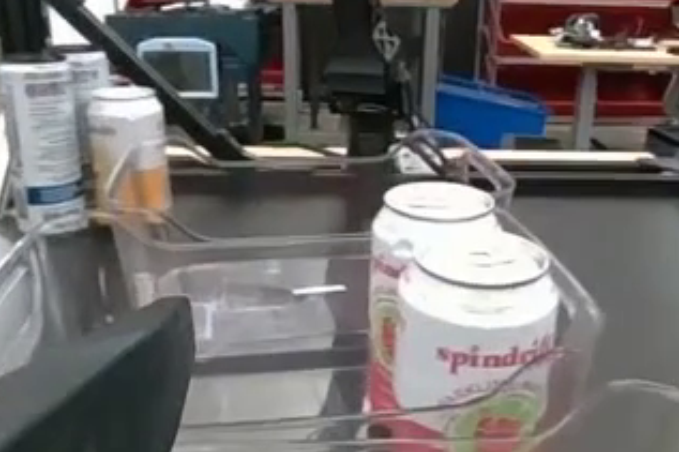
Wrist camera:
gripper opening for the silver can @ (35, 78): 54 millimetres.
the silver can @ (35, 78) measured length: 147 millimetres.
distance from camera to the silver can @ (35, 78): 548 millimetres.
